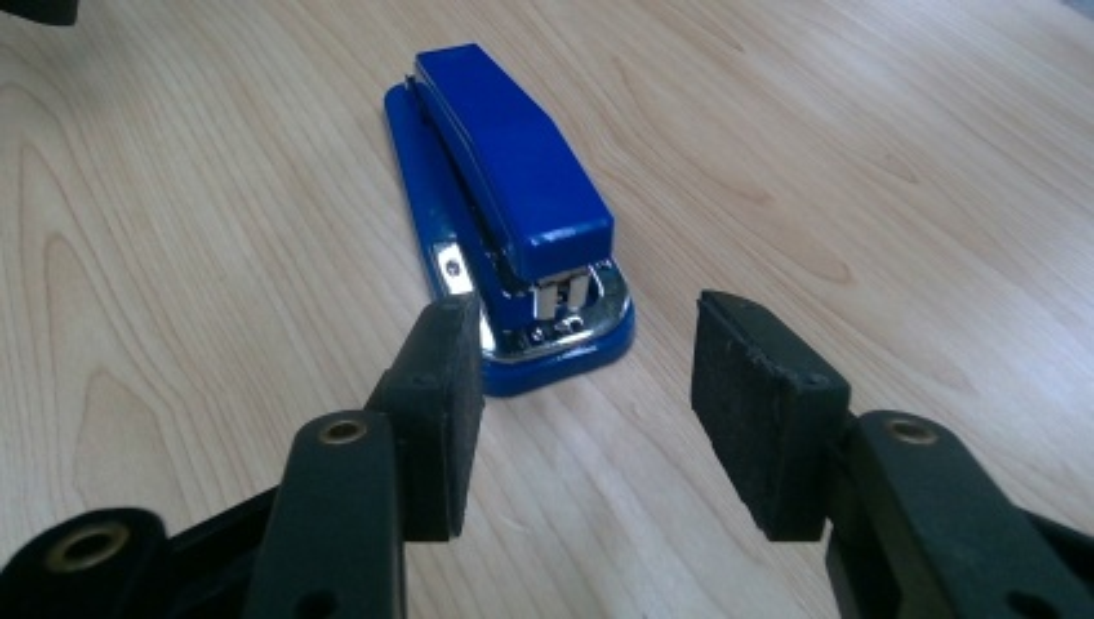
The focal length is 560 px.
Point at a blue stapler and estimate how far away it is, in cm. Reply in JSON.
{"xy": [514, 223], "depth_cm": 12.6}
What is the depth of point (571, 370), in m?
0.169
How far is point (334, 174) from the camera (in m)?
0.208
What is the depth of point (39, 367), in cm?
16.4
